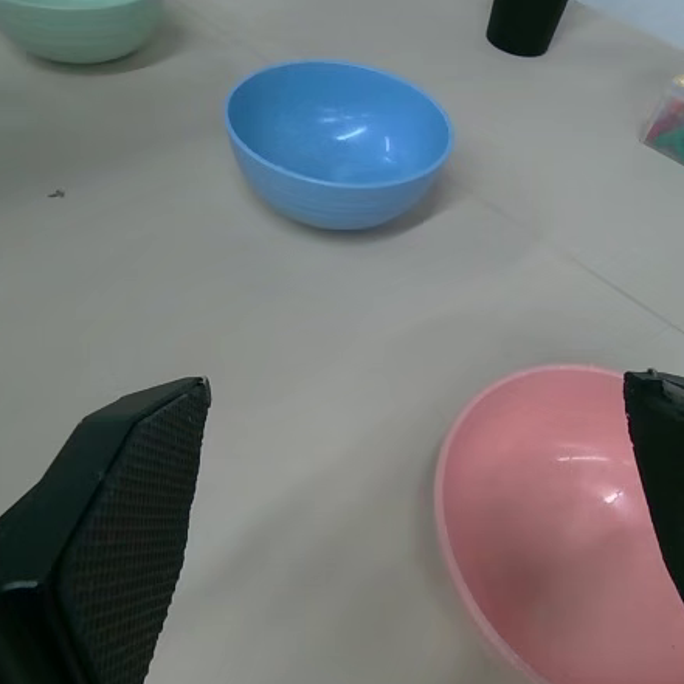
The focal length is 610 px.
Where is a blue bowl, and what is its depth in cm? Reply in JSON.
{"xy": [340, 145], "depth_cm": 40.8}
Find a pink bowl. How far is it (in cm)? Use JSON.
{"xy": [551, 551], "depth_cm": 25.4}
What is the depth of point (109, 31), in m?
0.418
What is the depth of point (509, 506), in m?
0.263
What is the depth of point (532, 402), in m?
0.275
